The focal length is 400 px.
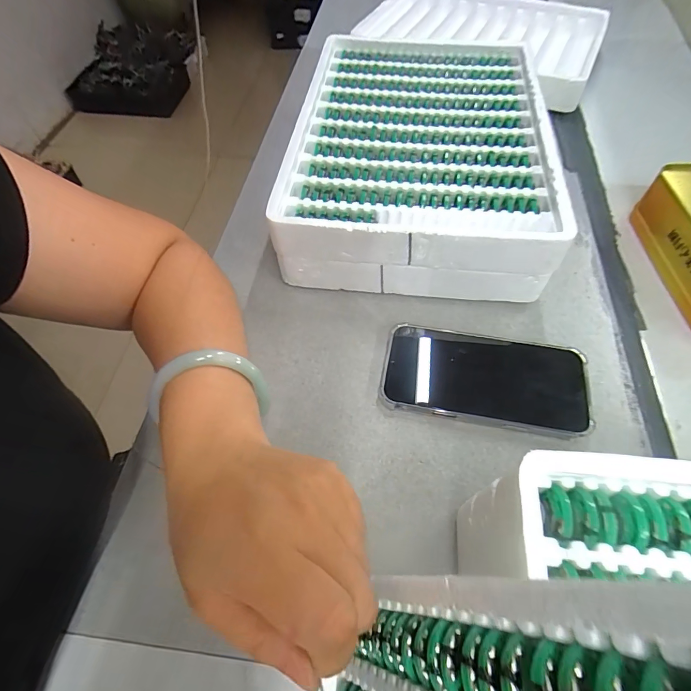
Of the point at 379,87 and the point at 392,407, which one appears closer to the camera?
the point at 392,407

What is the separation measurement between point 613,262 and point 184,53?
257.8cm

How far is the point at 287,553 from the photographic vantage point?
0.14 metres

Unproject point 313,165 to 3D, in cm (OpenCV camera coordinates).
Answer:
(-2.9, -16.9, 37.4)

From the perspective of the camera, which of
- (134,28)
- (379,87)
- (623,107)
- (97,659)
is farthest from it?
(134,28)

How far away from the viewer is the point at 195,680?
0.24 meters

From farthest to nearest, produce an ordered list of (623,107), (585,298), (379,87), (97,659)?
(623,107)
(379,87)
(585,298)
(97,659)

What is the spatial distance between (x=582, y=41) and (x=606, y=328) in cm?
55.4

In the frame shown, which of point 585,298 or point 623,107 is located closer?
point 585,298

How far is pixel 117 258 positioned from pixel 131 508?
170mm

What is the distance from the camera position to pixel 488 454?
29.9 centimetres

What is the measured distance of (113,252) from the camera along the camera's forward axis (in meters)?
0.25

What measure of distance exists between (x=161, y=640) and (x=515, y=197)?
42.1 centimetres

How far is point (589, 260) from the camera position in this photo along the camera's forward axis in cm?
40.5

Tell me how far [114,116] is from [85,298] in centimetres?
244.9

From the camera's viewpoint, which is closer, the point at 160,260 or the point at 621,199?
the point at 160,260

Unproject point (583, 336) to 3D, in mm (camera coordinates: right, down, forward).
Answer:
(217, -8, 352)

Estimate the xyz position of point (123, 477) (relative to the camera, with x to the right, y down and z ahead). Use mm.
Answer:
(-156, 93, 283)

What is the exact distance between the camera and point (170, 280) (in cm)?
28.2

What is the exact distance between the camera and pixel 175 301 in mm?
282

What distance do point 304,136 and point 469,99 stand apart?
0.19 m

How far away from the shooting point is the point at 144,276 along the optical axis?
0.28 meters

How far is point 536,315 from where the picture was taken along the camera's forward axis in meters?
0.37
